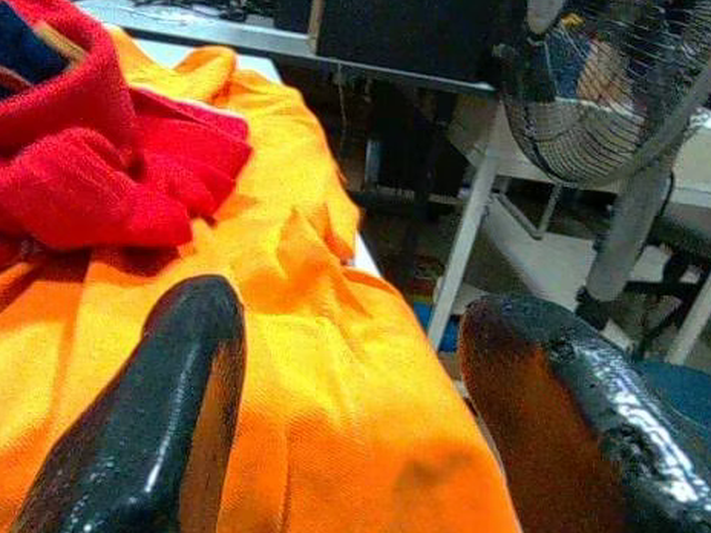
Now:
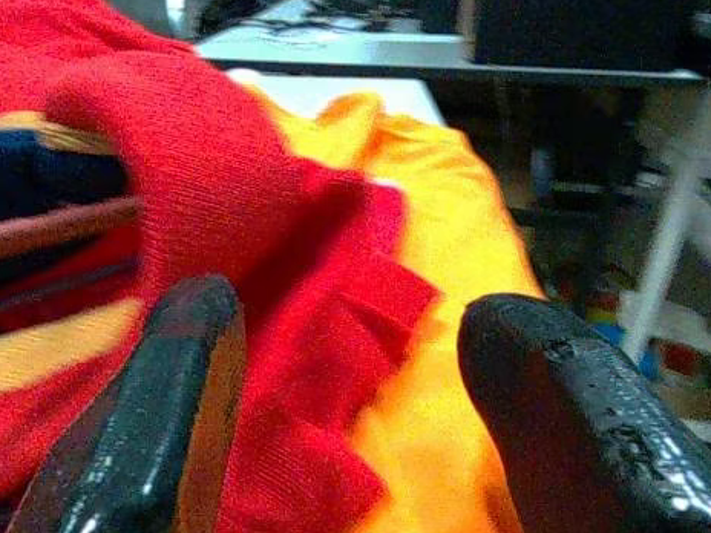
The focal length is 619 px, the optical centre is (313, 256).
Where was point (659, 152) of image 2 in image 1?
[466, 153]
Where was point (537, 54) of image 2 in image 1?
[370, 54]
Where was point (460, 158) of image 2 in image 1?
[296, 109]
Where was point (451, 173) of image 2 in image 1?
[288, 119]
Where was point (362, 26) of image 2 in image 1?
[221, 15]
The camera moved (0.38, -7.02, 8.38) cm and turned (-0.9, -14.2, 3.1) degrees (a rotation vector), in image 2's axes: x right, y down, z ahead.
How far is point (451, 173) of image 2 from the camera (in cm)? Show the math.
In image 1: (288, 119)
Lens distortion: small
Corrected for the turn = (288, 119) rotated by (0.9, 14.2, -3.1) degrees = (435, 103)
Shift in y = 103 − 173 = -70 px
Pixels from centre = 103 − 256 = -153 px
Depth = (focal length × move down − pixels from centre × move ahead) ÷ shift = (619 × (-7.02) − (-153) × 8.38) ÷ (-70) = (-4345.38 − (-1282.14)) ÷ (-70) = -3063.24 ÷ (-70) = 43.8 cm
